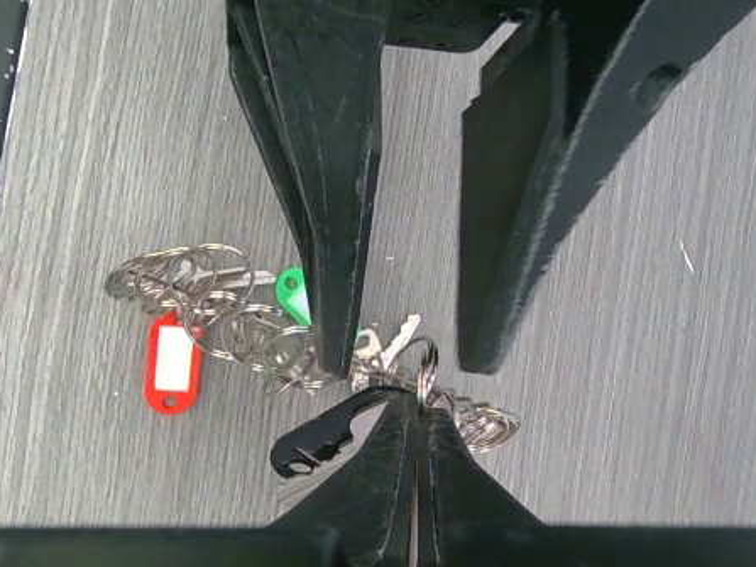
the on-screen vertical direction for getting the red tag seen at x=173, y=385 to the green tag seen at x=284, y=295 is up
Centring the red tag seen at x=173, y=385 horizontally in the photo means moving it to the right.
